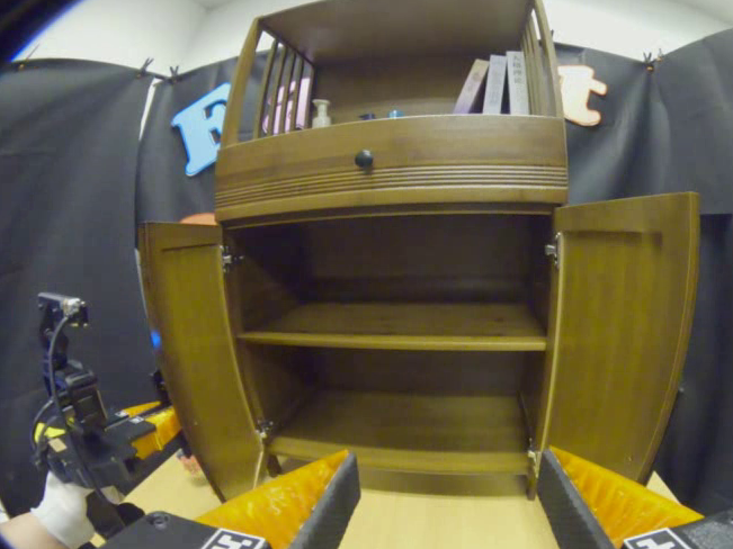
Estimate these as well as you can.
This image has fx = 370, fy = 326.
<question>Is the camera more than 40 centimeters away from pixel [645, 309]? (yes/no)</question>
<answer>No</answer>
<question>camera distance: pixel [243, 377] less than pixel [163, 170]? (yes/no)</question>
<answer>Yes</answer>
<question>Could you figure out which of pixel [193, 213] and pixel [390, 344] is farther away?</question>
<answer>pixel [193, 213]</answer>
